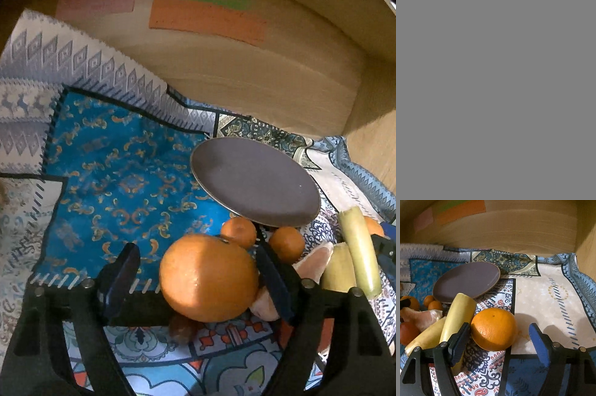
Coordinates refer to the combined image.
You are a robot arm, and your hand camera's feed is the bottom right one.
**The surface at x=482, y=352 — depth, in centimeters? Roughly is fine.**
13 cm, roughly.

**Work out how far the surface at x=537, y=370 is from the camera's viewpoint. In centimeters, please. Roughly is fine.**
Somewhere near 9 cm.

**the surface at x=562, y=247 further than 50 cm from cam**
No

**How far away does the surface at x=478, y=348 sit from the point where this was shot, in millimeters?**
The surface at x=478, y=348 sits about 131 mm away.

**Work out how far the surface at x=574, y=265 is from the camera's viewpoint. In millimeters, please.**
Estimated at 249 mm.

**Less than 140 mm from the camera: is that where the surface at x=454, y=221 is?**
No

